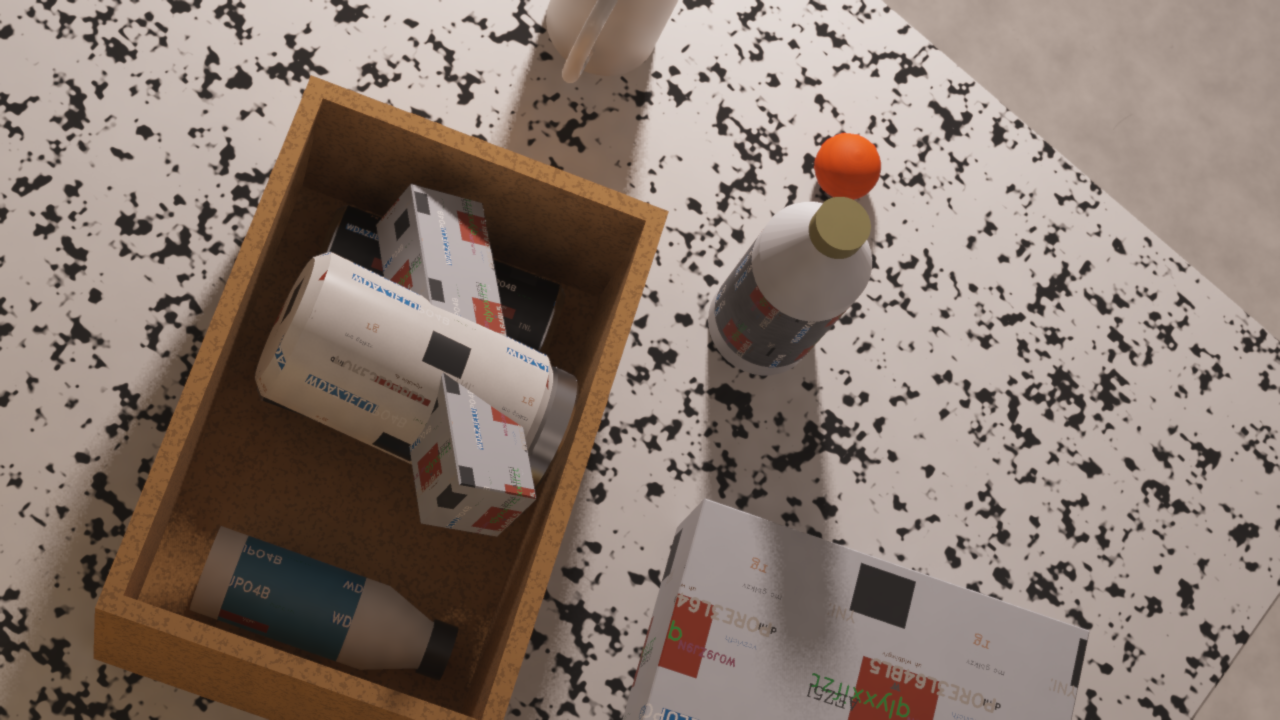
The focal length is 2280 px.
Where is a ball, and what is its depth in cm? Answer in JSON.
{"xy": [847, 166], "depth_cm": 133.6}
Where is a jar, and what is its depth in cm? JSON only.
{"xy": [396, 361], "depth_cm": 112.1}
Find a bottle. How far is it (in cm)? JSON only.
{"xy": [792, 285], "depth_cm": 121.4}
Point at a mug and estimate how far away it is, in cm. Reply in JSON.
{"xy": [605, 33], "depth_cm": 131.2}
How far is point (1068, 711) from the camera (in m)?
1.230
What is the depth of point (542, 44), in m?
1.358
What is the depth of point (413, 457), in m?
1.134
